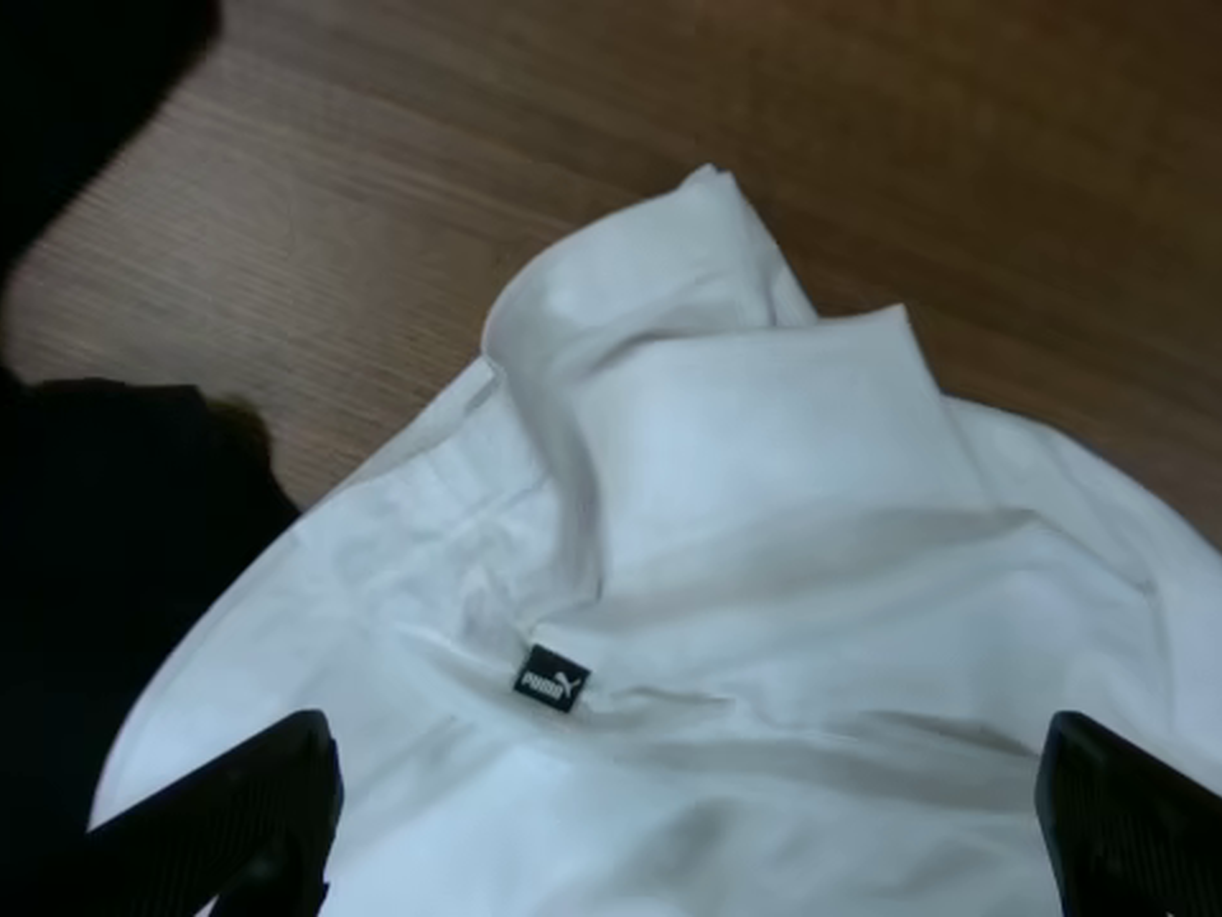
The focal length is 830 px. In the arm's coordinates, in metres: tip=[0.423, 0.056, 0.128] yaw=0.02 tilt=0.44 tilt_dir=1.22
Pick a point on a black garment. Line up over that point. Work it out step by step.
Black garment: at (87, 505)
Going straight down, the gripper lands at: (605, 554)
Gap right in the image ≈ -0.129 m
Gap up in the image ≈ 0.017 m
Image right, in the arm's axes = (cos(yaw), sin(yaw)) = (cos(0.02), sin(0.02)) = (1.000, 0.020)
Image up, in the arm's axes = (-sin(yaw), cos(yaw)) = (-0.020, 1.000)
Move = gap right · image right + gap up · image up = -0.129 · (1.000, 0.020) + 0.017 · (-0.020, 1.000) = (-0.129, 0.014) m
Goal = tip + move = (0.423, 0.056) + (-0.129, 0.014) = (0.294, 0.070) m
Distance to move = √((-0.129)² + 0.014²) = 0.130 m
Lined up already (within 0.02 m)? 0.130 ≥ 0.02, so no
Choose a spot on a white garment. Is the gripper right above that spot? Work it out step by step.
White garment: at (843, 571)
Going straight down, the gripper lands at: (605, 554)
Gap right in the image ≈ 0.074 m
Gap up in the image ≈ -0.006 m
Image right, in the arm's axes = (cos(yaw), sin(yaw)) = (cos(0.02), sin(0.02)) = (1.000, 0.020)
Image up, in the arm's axes = (-sin(yaw), cos(yaw)) = (-0.020, 1.000)
Move = gap right · image right + gap up · image up = 0.074 · (1.000, 0.020) + (-0.006) · (-0.020, 1.000) = (0.074, -0.005) m
Goal = tip + move = (0.423, 0.056) + (0.074, -0.005) = (0.497, 0.051) m
Distance to move = √(0.074² + (-0.005)²) = 0.074 m
Lined up (within 0.02 m)? 0.074 ≥ 0.02, so no
